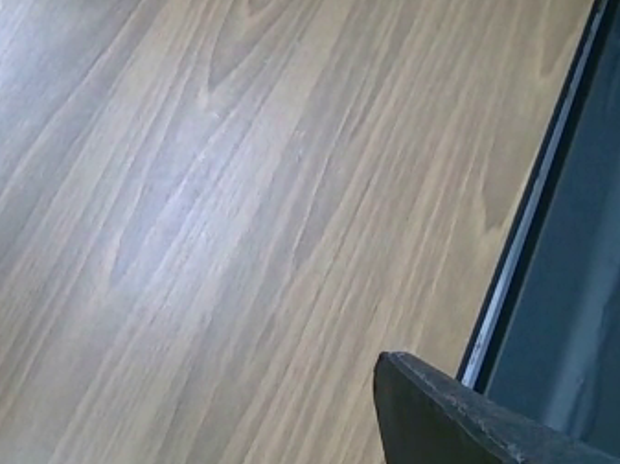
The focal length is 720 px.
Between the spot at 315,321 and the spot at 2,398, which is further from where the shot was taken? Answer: the spot at 315,321
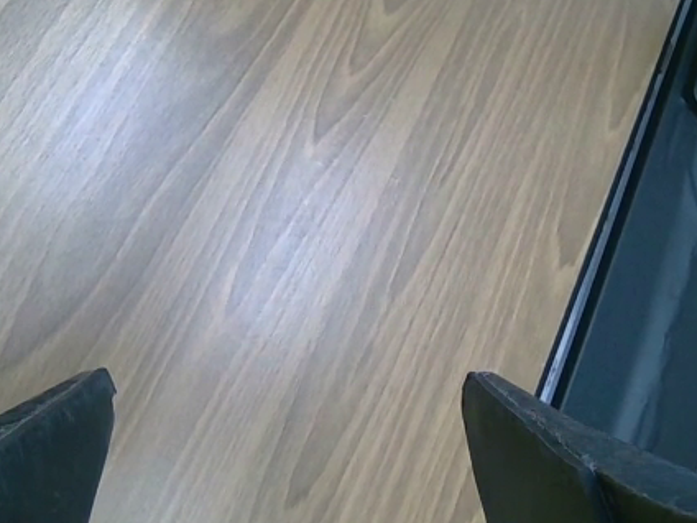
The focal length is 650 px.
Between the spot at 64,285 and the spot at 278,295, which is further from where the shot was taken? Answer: the spot at 278,295
